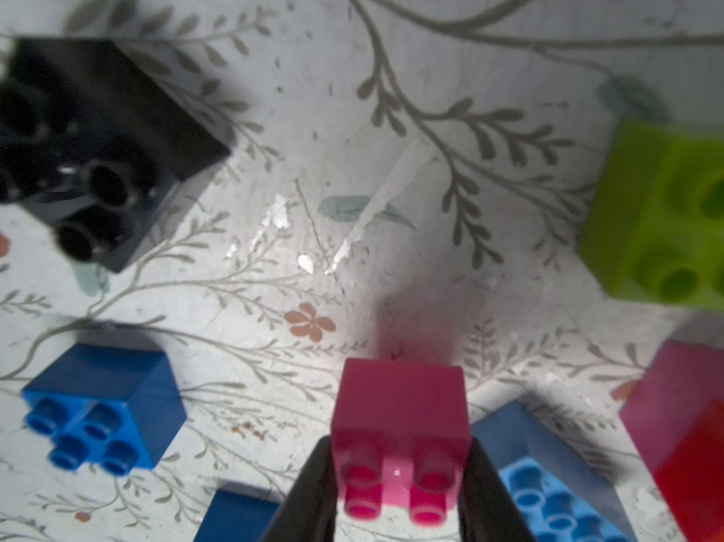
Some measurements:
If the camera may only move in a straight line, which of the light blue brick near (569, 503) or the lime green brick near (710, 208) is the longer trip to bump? The light blue brick
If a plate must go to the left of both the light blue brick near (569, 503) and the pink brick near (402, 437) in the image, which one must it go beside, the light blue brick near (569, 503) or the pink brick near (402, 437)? The pink brick
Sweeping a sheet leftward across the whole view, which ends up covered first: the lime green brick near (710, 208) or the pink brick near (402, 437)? The lime green brick
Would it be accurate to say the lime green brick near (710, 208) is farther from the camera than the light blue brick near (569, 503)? No
